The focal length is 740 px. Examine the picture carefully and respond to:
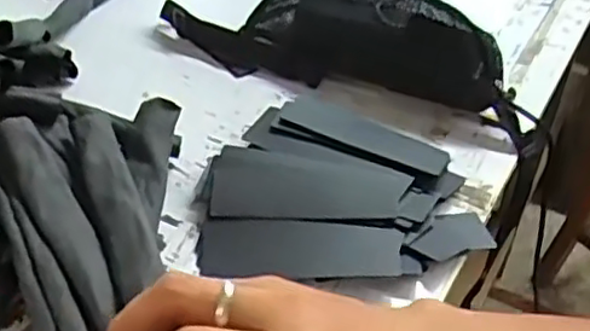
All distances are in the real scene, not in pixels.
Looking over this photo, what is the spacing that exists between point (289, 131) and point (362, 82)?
153mm

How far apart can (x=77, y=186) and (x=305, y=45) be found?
0.325 meters

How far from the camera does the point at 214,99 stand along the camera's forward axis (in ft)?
2.398

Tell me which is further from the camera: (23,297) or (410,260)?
(410,260)

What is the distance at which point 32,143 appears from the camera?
55.1cm

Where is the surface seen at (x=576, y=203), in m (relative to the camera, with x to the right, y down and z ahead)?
(0.575, 0.078, 1.499)

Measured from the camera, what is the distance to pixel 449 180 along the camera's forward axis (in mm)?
639

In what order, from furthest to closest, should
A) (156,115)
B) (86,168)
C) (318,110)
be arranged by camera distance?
(318,110) → (156,115) → (86,168)

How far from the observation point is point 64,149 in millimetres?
583

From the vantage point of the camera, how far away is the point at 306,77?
0.784 meters

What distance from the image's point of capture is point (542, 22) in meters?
0.889

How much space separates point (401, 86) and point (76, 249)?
400 millimetres

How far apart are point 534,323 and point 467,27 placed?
418mm

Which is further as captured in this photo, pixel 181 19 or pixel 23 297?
pixel 181 19

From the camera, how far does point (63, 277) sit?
0.501 metres

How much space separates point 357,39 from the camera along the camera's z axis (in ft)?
2.510

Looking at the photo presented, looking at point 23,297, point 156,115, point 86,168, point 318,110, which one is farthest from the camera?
point 318,110

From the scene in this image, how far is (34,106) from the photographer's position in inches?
23.03

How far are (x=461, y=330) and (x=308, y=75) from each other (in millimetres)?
471

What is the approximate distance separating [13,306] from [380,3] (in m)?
0.497

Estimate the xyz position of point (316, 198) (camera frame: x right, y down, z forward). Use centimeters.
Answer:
(1.7, 2.7, 59.7)

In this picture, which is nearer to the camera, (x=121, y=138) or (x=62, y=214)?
(x=62, y=214)

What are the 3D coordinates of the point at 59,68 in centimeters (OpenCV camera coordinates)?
(-21.1, -8.7, 66.6)
